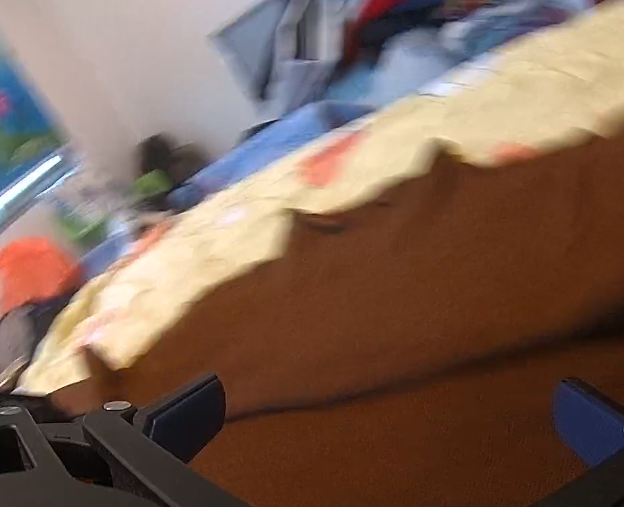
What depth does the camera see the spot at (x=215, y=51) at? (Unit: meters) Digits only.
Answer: 2.60
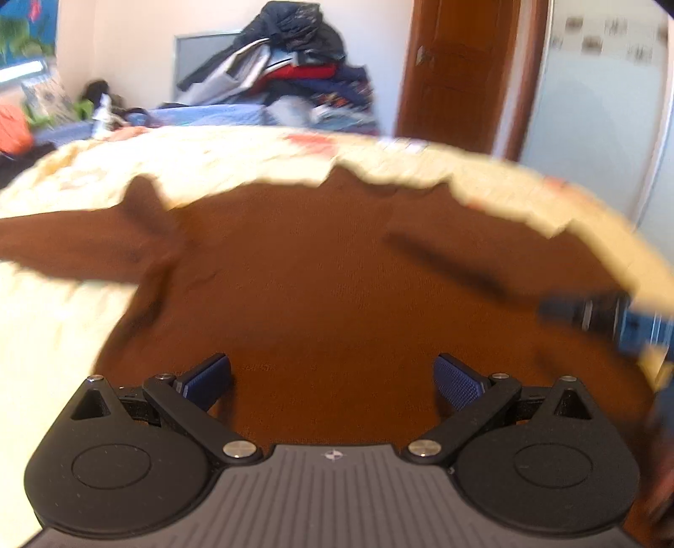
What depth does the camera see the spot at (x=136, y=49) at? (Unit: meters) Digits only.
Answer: 1.66
